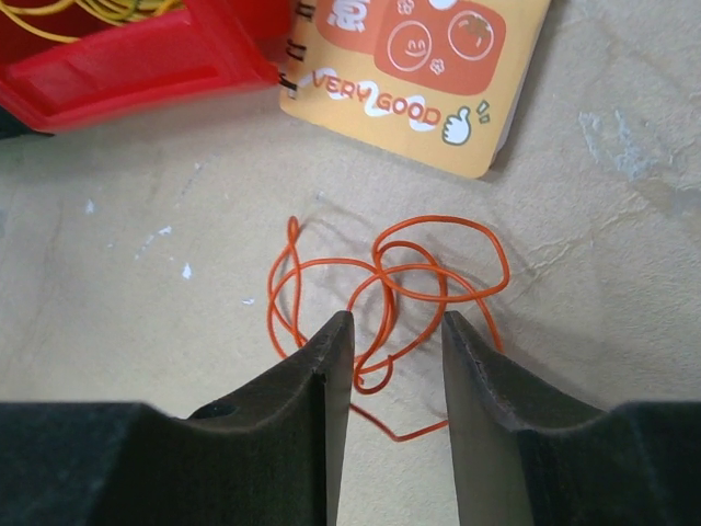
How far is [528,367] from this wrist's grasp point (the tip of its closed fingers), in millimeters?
47

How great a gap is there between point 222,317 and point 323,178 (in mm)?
82

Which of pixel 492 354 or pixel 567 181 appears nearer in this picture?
pixel 492 354

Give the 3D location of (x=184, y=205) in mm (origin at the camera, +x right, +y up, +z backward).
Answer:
(-73, 25, -220)

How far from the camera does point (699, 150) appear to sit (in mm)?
119

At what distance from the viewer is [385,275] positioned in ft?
0.547

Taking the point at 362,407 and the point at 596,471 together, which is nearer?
the point at 596,471

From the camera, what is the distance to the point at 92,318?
0.267 metres

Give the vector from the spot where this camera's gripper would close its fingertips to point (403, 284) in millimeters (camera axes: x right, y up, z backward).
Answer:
(4, 10, -21)

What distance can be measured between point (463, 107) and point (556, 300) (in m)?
0.066

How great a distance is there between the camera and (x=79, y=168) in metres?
0.255

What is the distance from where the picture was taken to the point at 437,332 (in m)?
0.166

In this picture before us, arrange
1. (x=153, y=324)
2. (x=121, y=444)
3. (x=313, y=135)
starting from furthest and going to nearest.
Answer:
1. (x=153, y=324)
2. (x=313, y=135)
3. (x=121, y=444)

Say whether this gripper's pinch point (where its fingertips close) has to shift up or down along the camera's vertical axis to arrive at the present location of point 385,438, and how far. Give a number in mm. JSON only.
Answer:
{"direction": "down", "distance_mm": 51}

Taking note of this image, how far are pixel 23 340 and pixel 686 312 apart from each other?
34.5 centimetres

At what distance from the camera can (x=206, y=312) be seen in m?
0.223

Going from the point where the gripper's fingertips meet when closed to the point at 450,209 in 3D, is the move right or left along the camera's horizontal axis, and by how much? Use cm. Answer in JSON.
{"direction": "right", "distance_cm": 1.9}

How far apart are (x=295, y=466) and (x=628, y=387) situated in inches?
4.61

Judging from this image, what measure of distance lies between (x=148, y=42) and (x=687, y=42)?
156mm

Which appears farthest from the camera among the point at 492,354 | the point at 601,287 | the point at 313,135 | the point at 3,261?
the point at 3,261

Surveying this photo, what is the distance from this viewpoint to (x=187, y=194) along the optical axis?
21.8cm

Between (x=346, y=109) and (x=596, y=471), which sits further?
(x=346, y=109)

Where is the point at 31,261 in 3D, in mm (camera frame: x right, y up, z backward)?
(-180, 1, -289)

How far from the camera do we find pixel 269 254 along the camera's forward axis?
199mm

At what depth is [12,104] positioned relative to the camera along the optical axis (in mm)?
197

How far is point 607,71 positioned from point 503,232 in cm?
5.5

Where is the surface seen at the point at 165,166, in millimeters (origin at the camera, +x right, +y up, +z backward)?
(-82, 43, -223)
